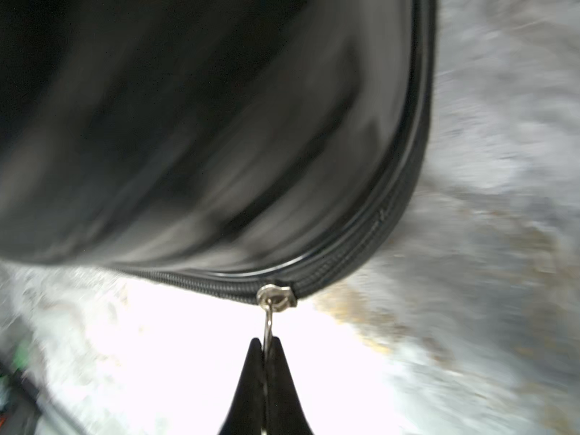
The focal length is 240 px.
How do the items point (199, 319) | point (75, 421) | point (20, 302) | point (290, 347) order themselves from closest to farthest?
point (290, 347) → point (199, 319) → point (75, 421) → point (20, 302)

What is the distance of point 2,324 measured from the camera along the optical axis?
0.368 metres

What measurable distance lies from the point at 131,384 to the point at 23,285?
0.308 meters

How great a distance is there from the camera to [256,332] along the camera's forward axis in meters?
0.199

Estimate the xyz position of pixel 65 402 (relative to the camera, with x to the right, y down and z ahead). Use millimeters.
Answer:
(-271, 208, 274)

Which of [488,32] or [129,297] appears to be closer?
[488,32]

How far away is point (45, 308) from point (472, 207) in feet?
1.699

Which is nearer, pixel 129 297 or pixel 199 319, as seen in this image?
pixel 199 319

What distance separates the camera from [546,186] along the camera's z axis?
0.493ft

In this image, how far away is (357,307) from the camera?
0.174m

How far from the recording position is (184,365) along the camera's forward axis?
0.723ft

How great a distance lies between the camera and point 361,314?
0.565 feet

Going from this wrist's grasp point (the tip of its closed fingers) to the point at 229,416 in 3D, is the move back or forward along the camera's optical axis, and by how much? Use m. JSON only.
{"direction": "back", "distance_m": 0.037}

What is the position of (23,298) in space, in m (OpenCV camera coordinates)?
(-0.431, 0.122, 0.358)

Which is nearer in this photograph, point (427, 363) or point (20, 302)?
point (427, 363)

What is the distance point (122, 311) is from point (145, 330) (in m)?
0.045

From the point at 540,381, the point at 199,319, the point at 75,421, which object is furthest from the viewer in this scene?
the point at 75,421

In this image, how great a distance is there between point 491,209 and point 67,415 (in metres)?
0.457

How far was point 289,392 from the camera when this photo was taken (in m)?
0.068

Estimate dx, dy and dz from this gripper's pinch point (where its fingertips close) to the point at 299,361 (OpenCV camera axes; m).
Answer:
(0.014, 0.049, 0.086)

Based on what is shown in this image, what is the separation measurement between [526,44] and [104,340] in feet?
1.474

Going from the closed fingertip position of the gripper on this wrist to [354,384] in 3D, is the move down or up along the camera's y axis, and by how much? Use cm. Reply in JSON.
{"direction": "down", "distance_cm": 5.3}

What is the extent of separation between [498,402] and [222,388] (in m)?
0.184

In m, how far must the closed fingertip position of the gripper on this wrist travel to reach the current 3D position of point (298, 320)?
0.096

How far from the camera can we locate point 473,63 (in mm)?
178

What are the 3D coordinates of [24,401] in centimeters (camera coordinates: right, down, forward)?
(-35.1, 22.7, 29.4)

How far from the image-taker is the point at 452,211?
0.539ft
